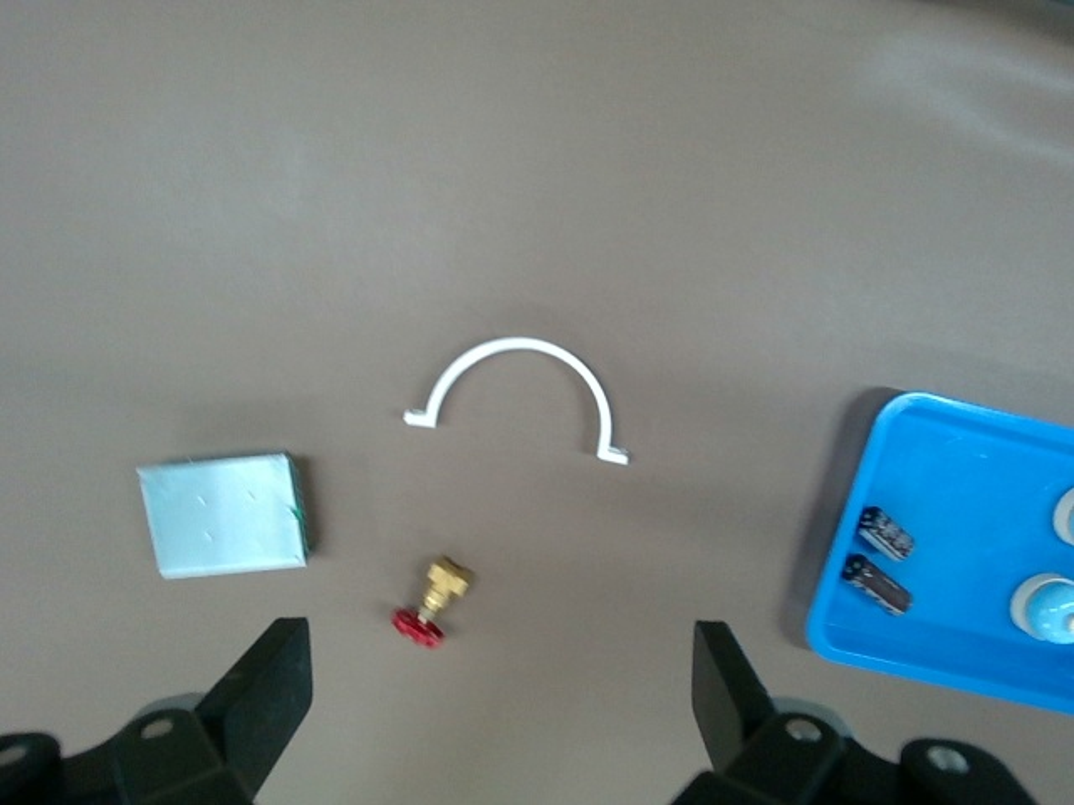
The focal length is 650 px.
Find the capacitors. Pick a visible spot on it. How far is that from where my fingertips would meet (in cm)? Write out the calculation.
Where the fingertips would meet: pixel (501, 655), depth ≈ 16.4 cm
Capacitors: pixel (885, 537), depth ≈ 58.6 cm
Forward = object depth − fingertip depth = 58.6 − 16.4 = 42.2 cm
Right of the fingertips ≈ 32.1 cm
Down from the fingertips ≈ 5.4 cm
Total distance = √(forward² + right² + down²) = √(42.2² + 32.1² + 5.4²) = 53.3 cm
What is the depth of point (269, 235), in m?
0.559
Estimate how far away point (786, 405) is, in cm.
59.5
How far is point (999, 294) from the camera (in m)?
0.582
